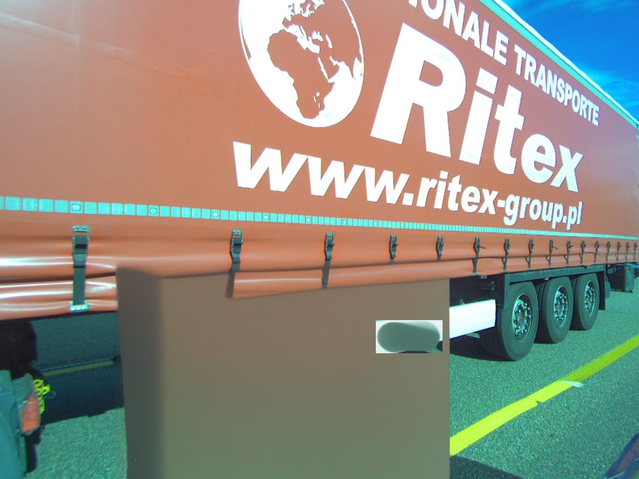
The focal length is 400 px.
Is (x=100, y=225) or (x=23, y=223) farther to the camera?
(x=100, y=225)

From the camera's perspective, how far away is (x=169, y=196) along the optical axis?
2.41 metres

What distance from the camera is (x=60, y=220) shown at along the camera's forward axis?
2.07m

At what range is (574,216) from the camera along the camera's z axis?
566 centimetres

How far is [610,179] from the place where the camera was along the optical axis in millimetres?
6662

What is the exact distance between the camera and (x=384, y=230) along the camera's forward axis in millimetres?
3526

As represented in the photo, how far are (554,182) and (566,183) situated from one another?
0.44m

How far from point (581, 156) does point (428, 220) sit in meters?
3.92

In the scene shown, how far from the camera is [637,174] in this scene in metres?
7.88

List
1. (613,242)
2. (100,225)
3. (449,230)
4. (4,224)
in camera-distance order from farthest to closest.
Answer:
(613,242) > (449,230) > (100,225) > (4,224)

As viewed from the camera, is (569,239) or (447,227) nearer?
(447,227)

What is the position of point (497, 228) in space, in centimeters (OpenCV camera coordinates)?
(194, -11, 425)

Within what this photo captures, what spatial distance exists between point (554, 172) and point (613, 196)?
2564 mm

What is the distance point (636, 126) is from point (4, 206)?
10.2m

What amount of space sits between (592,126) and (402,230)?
4.65m

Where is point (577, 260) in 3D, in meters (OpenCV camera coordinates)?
(3.82, 0.31, 5.76)

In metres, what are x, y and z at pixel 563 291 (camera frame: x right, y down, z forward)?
(3.54, 0.73, 5.64)

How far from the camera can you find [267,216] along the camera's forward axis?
2.37m

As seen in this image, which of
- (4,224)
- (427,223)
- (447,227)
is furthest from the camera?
(447,227)

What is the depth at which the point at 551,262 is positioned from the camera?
16.8 ft

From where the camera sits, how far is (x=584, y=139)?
5.87 metres

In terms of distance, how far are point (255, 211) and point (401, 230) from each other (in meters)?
1.70

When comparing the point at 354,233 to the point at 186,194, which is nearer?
the point at 186,194
